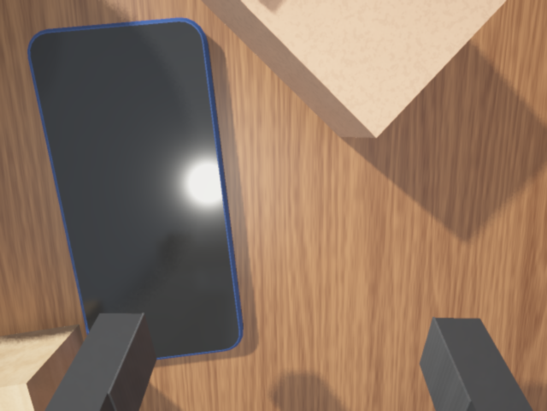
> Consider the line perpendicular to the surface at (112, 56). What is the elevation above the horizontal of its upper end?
approx. 90°
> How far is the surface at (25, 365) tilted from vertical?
approx. 0°
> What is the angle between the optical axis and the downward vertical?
approx. 11°
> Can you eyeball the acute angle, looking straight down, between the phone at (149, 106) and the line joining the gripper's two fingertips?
approx. 85°
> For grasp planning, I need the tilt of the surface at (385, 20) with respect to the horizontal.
approx. 0°
